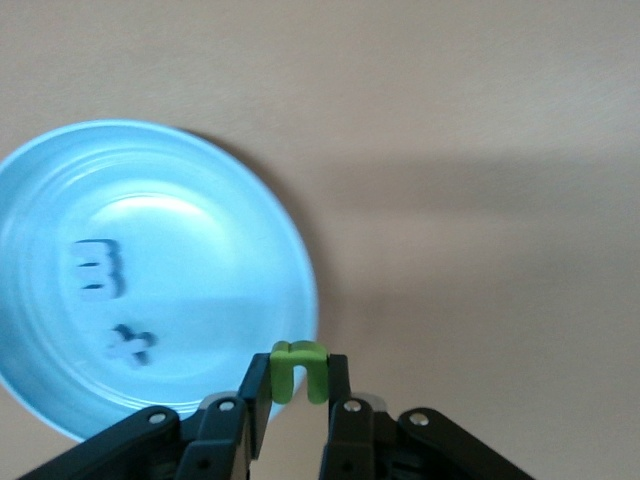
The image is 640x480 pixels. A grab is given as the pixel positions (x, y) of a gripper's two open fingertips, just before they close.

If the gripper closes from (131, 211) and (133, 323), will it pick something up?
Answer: No

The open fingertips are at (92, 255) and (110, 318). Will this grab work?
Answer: No

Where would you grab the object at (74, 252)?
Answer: [[61, 268], [136, 268]]

